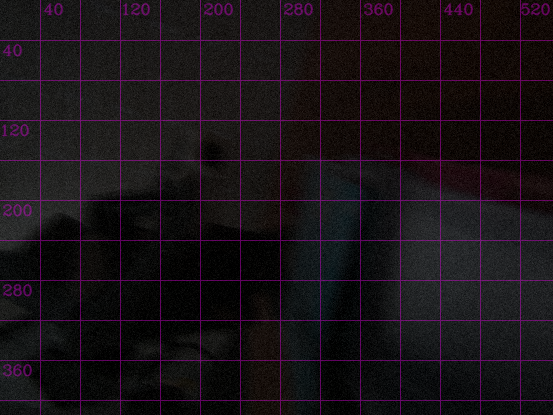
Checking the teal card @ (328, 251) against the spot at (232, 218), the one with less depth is the teal card @ (328, 251).
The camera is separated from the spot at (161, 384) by 34.0 cm.
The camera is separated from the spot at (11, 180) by 46.8 cm.
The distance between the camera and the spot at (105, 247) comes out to 11.0 cm.
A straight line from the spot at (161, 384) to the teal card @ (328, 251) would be 39.5 cm long.
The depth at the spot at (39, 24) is 39.9 cm.
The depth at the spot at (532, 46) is 7.0 cm.
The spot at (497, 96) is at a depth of 7.7 cm.
